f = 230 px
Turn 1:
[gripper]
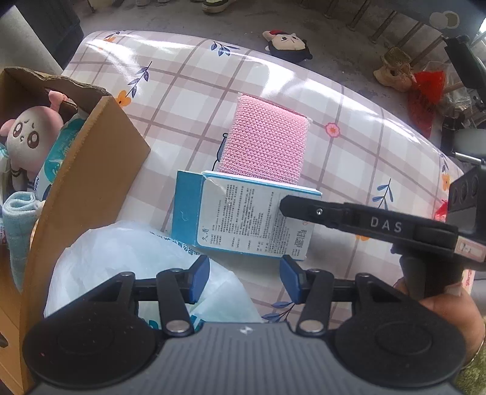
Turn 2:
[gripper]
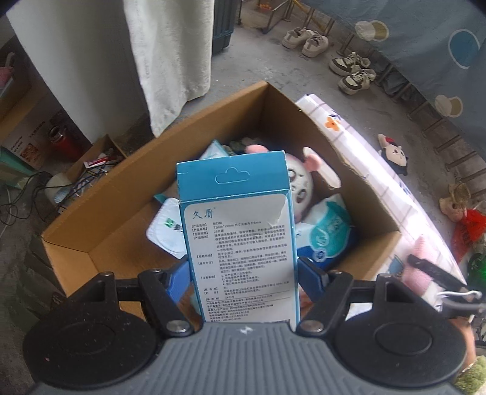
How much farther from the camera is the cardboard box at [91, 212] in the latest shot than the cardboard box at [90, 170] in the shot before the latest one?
8 cm.

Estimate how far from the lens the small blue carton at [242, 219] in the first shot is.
Approx. 19 cm.

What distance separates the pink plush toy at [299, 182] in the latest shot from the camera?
Approx. 29 cm.

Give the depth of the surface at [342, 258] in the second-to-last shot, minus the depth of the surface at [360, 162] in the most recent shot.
-15 cm.

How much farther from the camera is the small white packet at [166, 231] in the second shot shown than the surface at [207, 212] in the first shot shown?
8 cm.

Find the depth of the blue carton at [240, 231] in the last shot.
Approx. 13 cm.

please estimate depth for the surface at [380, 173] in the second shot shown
Approx. 40 cm.

